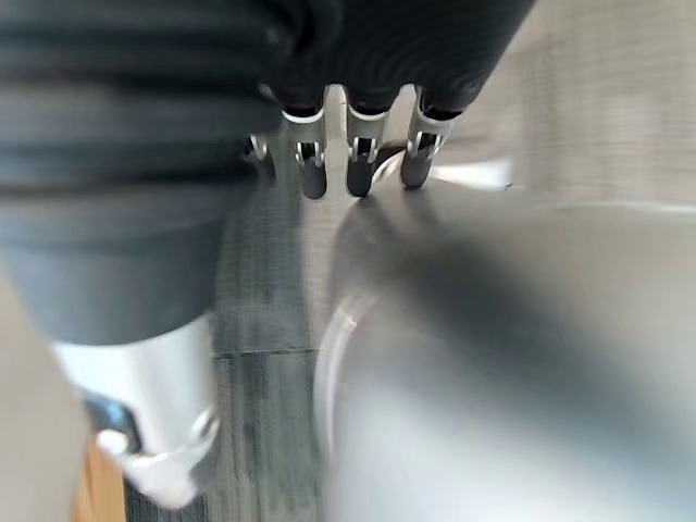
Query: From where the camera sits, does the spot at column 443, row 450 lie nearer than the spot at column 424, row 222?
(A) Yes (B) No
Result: (A) Yes
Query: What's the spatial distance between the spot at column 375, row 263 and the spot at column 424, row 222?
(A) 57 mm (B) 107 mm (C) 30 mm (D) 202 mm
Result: (C) 30 mm
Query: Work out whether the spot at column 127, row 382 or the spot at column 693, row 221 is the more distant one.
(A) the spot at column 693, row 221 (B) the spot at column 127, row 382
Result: (A) the spot at column 693, row 221
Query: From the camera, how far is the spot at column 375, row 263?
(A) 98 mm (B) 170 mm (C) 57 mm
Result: (A) 98 mm
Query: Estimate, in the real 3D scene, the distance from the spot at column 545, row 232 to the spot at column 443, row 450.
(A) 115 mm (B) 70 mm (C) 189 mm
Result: (B) 70 mm
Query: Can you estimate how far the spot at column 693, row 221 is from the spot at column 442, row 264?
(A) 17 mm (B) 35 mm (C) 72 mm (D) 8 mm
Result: (C) 72 mm
